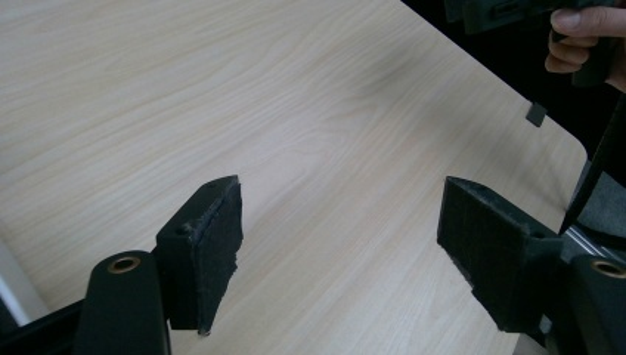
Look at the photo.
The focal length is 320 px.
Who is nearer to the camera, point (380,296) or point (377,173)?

Point (380,296)

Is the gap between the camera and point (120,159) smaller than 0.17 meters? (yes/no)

No

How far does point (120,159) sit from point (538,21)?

Approx. 0.351 meters

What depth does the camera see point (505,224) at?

Approx. 0.073 meters

